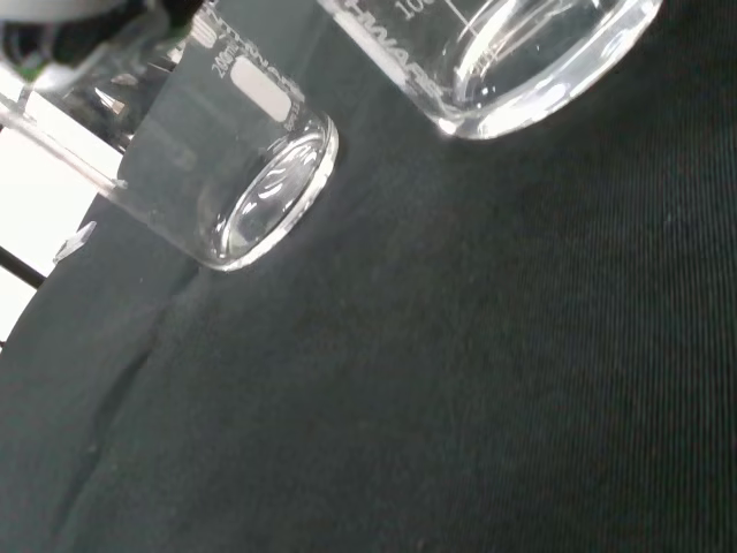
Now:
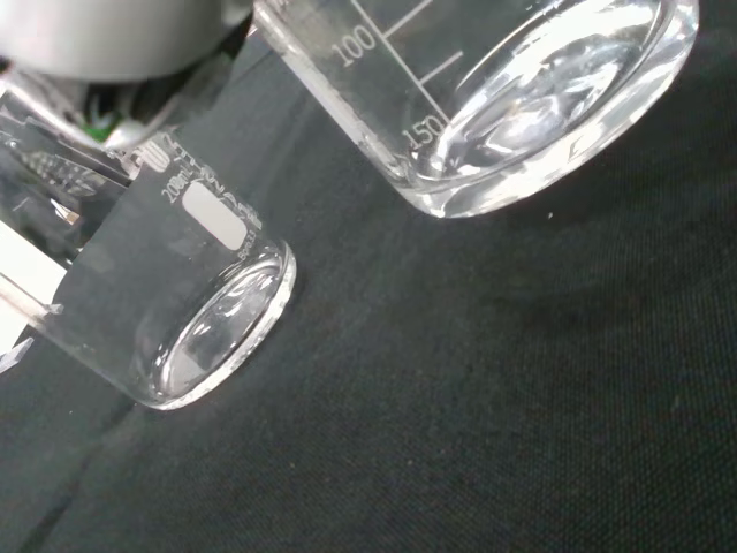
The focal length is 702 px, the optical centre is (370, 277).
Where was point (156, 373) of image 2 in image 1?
[216, 239]
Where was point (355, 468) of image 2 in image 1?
[397, 298]
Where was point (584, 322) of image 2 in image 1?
[595, 161]
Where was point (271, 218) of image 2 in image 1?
[312, 91]
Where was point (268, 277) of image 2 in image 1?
[313, 149]
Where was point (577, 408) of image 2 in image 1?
[584, 232]
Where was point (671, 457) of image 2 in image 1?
[658, 261]
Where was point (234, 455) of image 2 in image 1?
[292, 300]
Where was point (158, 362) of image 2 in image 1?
[218, 228]
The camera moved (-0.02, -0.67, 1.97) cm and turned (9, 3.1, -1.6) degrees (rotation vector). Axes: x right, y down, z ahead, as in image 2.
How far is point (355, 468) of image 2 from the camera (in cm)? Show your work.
Match in image 1: (397, 298)
Lens distortion: small
Corrected for the turn = (397, 298) rotated by (-9, -3.1, 1.6) degrees = (357, 410)
Disparity in y = 410 - 468 = -58 px
Pixels from centre = 410 - 277 = 133 px
Depth = (focal length * move down - pixels from centre * move ahead) / disparity = (702 * (-0.67) - 133 * 1.97) / (-58) = (-470.34 - 262.01) / (-58) = -732.35 / (-58) = 12.6 cm
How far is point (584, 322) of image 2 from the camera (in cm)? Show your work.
Match in image 1: (595, 161)
Lens distortion: small
Corrected for the turn = (595, 161) rotated by (-9, -3.1, 1.6) degrees = (553, 279)
Disparity in y = 279 - 322 = -43 px
Pixels from centre = 279 - 277 = 2 px
Depth = (focal length * move down - pixels from centre * move ahead) / disparity = (702 * (-0.67) - 2 * 1.97) / (-43) = (-470.34 - 3.94) / (-43) = -474.28 / (-43) = 11.0 cm
